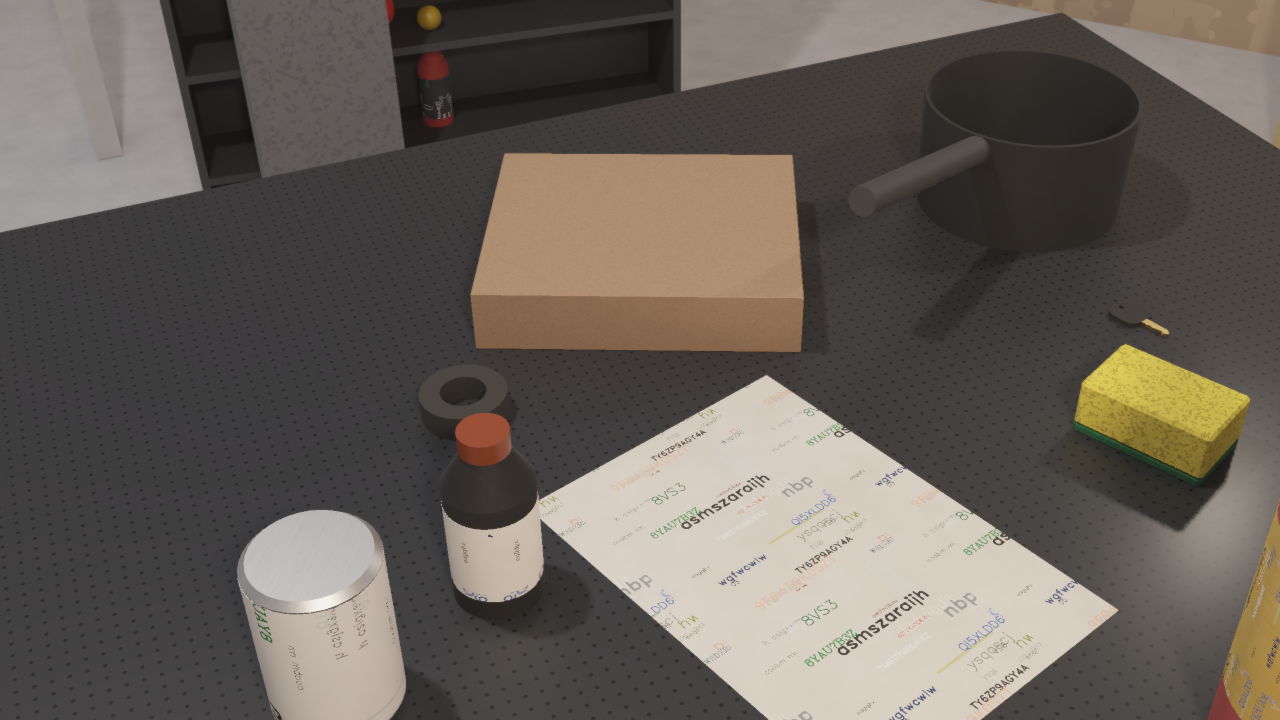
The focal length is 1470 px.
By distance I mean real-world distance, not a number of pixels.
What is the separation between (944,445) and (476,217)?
45.2 cm

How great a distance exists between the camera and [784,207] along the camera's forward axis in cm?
112.8

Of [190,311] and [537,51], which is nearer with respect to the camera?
[190,311]

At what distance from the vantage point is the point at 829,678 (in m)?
0.818

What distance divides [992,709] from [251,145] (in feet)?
6.478

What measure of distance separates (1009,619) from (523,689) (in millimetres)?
283

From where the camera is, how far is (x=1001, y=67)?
1242 mm

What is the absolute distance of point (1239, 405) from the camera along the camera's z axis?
939 millimetres

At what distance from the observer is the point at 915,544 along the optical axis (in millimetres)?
901

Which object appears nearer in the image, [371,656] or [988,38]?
[371,656]

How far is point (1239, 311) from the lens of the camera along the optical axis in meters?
1.091

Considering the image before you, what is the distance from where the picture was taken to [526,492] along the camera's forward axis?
0.817 metres

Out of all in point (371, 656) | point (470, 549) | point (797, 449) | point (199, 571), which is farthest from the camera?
point (797, 449)

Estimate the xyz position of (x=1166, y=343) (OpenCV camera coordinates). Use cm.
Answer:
(38.1, -1.2, 106.1)

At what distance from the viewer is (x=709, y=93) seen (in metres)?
1.389

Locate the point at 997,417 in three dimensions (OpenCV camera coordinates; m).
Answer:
(0.243, 0.039, 0.997)

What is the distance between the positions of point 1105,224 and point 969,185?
4.75 inches

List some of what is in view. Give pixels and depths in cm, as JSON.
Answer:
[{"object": "can", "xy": [323, 618], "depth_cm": 72.6}]
